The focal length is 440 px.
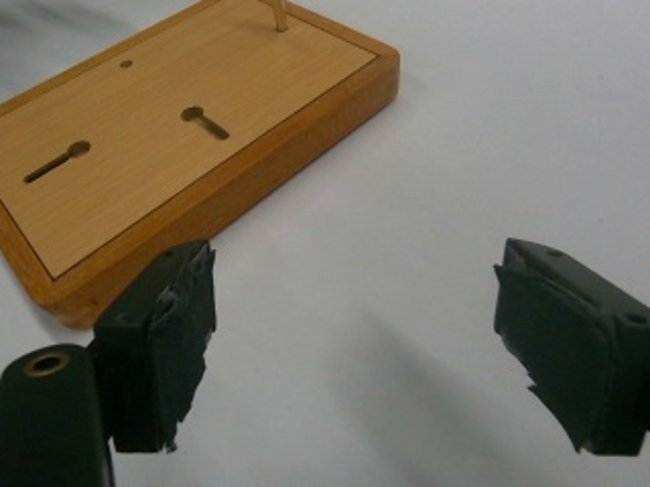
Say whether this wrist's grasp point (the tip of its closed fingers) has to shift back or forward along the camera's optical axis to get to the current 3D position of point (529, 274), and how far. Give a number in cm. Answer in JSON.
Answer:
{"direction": "back", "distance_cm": 2.8}

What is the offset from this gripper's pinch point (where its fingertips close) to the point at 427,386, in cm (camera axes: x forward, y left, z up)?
(2.1, -2.4, -3.7)

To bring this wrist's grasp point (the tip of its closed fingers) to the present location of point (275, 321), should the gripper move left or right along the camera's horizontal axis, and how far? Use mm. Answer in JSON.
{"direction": "left", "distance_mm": 24}

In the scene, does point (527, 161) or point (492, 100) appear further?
point (492, 100)

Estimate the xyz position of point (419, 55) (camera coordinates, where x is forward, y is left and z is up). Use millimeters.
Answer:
(226, -48, 96)

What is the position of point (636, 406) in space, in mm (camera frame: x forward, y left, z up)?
(68, -48, -25)

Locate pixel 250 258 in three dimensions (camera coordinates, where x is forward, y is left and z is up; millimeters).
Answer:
(166, 28, -6)

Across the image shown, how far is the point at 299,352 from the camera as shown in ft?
0.47

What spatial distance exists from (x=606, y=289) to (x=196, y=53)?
19.7cm

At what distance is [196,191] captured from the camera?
0.16 metres

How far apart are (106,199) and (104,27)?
0.573 feet

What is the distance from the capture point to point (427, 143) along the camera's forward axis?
0.625 feet

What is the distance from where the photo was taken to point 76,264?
14.4 centimetres

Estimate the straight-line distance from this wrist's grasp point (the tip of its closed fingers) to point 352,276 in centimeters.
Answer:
4.5

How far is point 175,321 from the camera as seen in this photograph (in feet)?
0.24

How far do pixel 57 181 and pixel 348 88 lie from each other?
12.0 cm

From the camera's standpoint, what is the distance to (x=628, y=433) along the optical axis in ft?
0.23

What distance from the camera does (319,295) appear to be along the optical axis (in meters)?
0.15

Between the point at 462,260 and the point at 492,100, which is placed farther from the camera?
the point at 492,100

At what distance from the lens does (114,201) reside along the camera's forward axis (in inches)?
6.18

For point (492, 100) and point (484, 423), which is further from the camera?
point (492, 100)

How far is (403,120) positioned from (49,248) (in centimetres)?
15.0

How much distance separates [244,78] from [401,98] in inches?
2.87

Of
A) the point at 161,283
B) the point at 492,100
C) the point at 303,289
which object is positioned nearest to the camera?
the point at 161,283

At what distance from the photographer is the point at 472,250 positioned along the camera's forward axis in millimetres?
159

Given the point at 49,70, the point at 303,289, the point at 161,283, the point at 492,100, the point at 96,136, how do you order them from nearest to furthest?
the point at 161,283
the point at 303,289
the point at 96,136
the point at 492,100
the point at 49,70

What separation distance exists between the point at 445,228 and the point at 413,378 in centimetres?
5.8
